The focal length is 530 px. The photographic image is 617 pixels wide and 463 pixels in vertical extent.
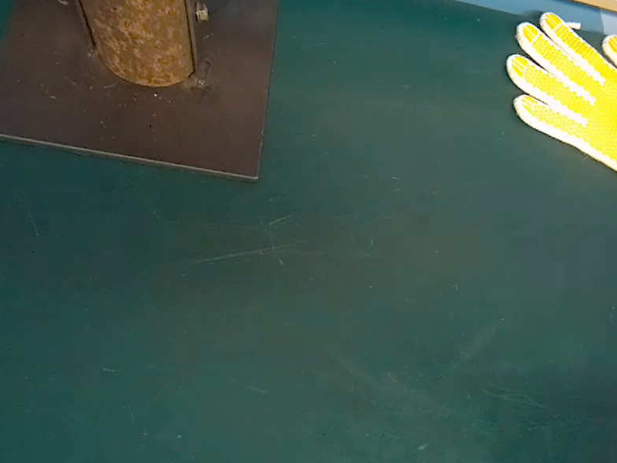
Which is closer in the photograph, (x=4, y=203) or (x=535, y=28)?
(x=4, y=203)

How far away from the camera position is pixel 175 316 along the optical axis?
320 millimetres

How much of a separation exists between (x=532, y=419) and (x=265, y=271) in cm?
18.5

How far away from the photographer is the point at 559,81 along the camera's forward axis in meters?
0.410

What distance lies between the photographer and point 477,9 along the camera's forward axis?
43.6cm

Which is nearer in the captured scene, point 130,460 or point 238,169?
point 130,460

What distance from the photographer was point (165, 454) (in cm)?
29.3

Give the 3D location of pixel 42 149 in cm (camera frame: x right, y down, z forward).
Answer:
(-13.7, -4.1, 35.2)

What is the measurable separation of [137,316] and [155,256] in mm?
32

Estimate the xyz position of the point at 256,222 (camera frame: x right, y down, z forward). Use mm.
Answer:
(-27, -4, 345)

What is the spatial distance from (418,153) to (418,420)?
0.171m

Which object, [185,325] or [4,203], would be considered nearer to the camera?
[185,325]

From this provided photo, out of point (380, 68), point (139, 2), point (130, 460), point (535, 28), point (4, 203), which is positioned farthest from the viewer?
point (535, 28)

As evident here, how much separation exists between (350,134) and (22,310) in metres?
0.201

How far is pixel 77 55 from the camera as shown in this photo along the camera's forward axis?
378 mm

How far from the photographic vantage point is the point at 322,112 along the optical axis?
380 mm

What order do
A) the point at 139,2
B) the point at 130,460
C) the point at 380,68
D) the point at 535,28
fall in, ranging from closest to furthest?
1. the point at 130,460
2. the point at 139,2
3. the point at 380,68
4. the point at 535,28

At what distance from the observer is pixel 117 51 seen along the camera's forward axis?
352 millimetres

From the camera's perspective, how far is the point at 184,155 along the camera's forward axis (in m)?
0.358

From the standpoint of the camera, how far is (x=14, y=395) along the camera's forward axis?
0.301 m

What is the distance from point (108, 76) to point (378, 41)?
176 millimetres

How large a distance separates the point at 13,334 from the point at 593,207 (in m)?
0.365

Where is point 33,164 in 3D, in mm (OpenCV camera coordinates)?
(-140, -33, 349)
